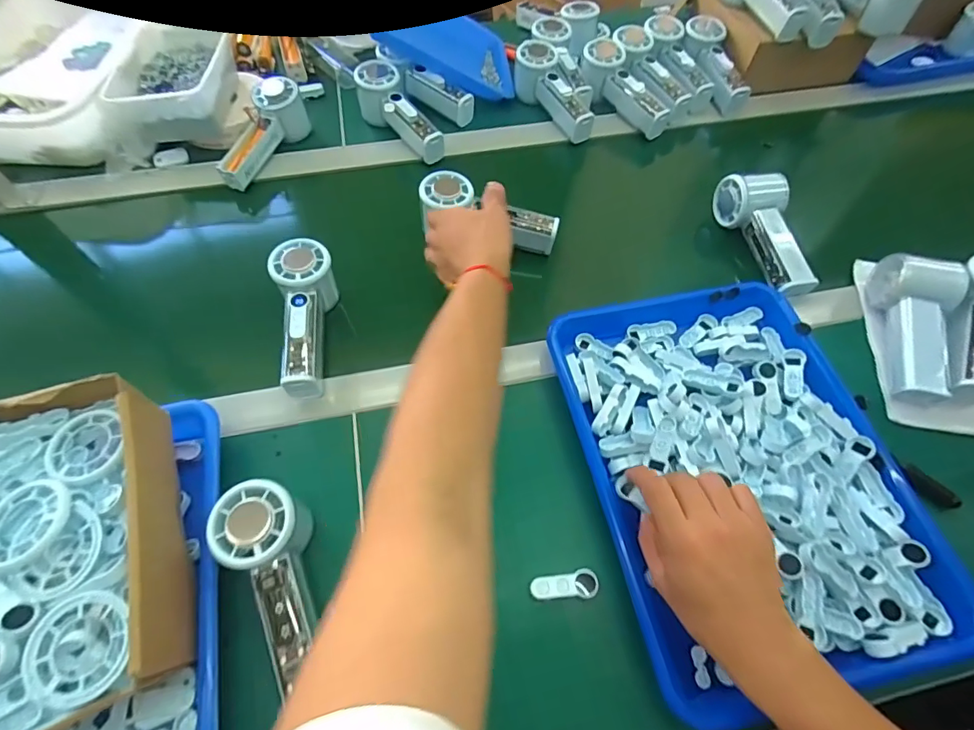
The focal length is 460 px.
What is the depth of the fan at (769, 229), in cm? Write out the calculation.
Endpoints: (751, 174), (790, 297)
Real size ≈ 14.3 cm
Size in pixels = sqrt((790 - 751)^2 + (297 - 174)^2) = 129 px
Distance = focal length * real size / size in pixels = 460 * 14.3 / 129 = 51.0 cm
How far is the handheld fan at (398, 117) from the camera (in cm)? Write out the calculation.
Endpoints: (360, 63), (430, 164)
Real size ≈ 16.1 cm
Size in pixels = sqrt((430 - 360)^2 + (164 - 63)^2) = 123 px
Distance = focal length * real size / size in pixels = 460 * 16.1 / 123 = 60.2 cm
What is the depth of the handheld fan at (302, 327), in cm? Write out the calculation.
Endpoints: (298, 237), (316, 396)
Real size ≈ 15.4 cm
Size in pixels = sqrt((316 - 298)^2 + (396 - 237)^2) = 160 px
Distance = focal length * real size / size in pixels = 460 * 15.4 / 160 = 44.3 cm
